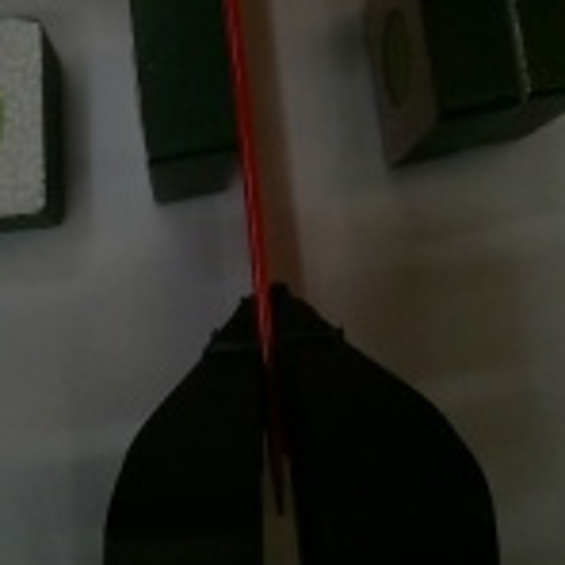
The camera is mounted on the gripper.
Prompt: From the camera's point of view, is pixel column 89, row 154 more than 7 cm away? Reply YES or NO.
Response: YES.

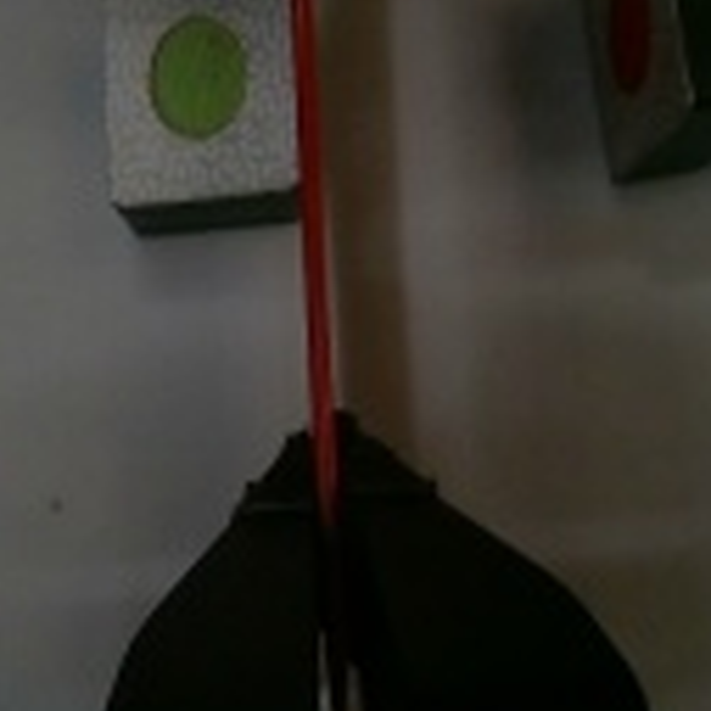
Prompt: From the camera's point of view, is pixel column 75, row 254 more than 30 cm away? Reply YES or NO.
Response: NO.

